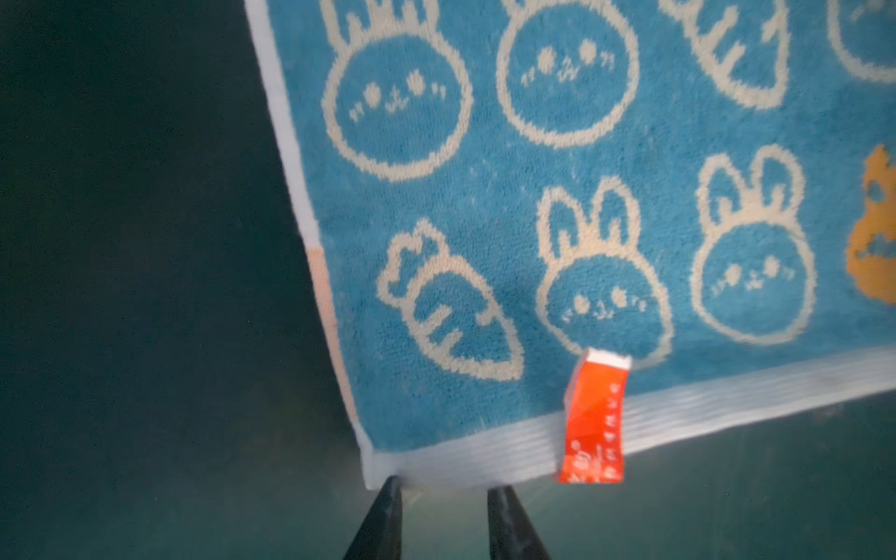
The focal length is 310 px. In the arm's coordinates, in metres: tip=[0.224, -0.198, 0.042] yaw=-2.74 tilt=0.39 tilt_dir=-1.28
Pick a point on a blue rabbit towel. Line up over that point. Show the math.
Blue rabbit towel: pixel (567, 176)
Where the gripper would land: (438, 444)
Gap right in the picture ≈ 0.047 m
Gap up in the picture ≈ 0.090 m
Picture right, in the arm's axes = (cos(yaw), sin(yaw)) = (cos(-2.74), sin(-2.74)) = (-0.920, -0.391)
Picture up, in the arm's axes = (-sin(yaw), cos(yaw)) = (0.391, -0.920)
Move = gap right · picture right + gap up · picture up = 0.047 · (-0.920, -0.391) + 0.090 · (0.391, -0.920) = (-0.008, -0.101) m
Goal = tip + move = (0.224, -0.198) + (-0.008, -0.101) = (0.216, -0.299) m
Length of the move = √((-0.008)² + (-0.101)²) = 0.101 m
Lined up before the move (within 0.02 m)? 0.101 ≥ 0.02, so no
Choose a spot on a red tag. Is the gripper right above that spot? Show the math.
Red tag: pixel (595, 391)
Where the gripper would land: (438, 444)
Gap right in the picture ≈ 0.048 m
Gap up in the picture ≈ 0.022 m
Picture right, in the arm's axes = (cos(yaw), sin(yaw)) = (cos(-2.74), sin(-2.74)) = (-0.920, -0.391)
Picture up, in the arm's axes = (-sin(yaw), cos(yaw)) = (0.391, -0.920)
Move = gap right · picture right + gap up · picture up = 0.048 · (-0.920, -0.391) + 0.022 · (0.391, -0.920) = (-0.036, -0.039) m
Goal = tip + move = (0.224, -0.198) + (-0.036, -0.039) = (0.188, -0.237) m
Length of the move = √((-0.036)² + (-0.039)²) = 0.053 m
Lined up (within 0.02 m)? 0.053 ≥ 0.02, so no
